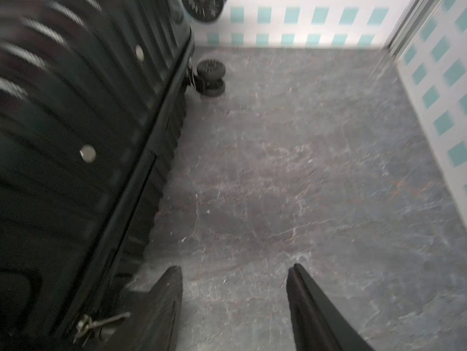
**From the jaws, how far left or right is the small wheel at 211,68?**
0.049 meters to the left.

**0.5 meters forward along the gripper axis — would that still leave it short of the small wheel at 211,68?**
No.

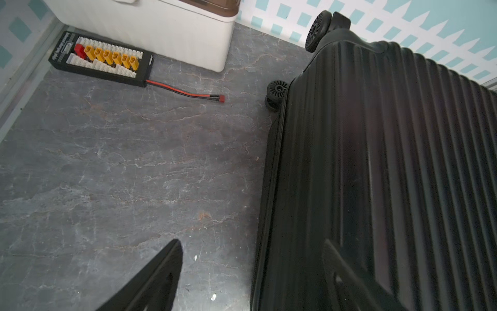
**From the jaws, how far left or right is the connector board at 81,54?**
0.289 meters to the left.

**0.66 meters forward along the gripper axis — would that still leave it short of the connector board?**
No.

